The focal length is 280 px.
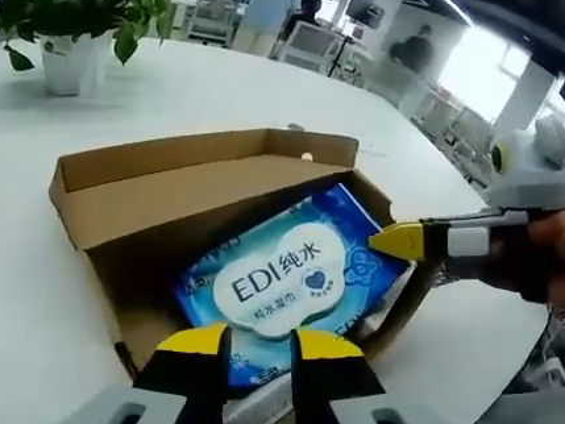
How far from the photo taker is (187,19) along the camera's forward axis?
8.021 feet

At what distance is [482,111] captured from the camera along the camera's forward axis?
3415 millimetres

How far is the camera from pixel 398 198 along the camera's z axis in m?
0.511

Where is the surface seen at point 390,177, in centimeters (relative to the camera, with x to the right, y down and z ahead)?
(23.4, -7.3, 56.5)

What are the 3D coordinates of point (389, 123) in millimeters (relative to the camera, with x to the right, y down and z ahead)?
(376, -303, 883)

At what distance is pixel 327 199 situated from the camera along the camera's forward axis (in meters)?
0.245

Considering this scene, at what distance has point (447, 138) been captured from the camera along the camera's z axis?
360.4cm

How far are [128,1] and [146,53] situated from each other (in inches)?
14.24

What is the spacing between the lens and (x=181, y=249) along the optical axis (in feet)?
0.664

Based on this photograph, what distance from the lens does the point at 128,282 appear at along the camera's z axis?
18.5cm

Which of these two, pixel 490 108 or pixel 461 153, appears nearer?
pixel 461 153

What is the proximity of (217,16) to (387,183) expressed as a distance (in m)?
2.740

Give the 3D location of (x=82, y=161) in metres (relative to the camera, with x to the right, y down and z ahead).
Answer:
(-0.208, -0.051, 0.232)

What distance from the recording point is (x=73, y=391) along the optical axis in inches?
5.12

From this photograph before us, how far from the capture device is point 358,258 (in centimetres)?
21.4

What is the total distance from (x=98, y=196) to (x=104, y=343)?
131mm

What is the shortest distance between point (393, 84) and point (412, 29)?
333.2 cm

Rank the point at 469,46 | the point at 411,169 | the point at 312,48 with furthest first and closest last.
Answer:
the point at 469,46 > the point at 312,48 > the point at 411,169

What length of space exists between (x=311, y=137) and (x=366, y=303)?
24.1cm

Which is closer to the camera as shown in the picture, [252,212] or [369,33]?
[252,212]

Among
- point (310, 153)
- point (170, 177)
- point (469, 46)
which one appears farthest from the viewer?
point (469, 46)

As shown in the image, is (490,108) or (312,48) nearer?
(312,48)

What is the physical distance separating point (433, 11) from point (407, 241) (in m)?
5.958
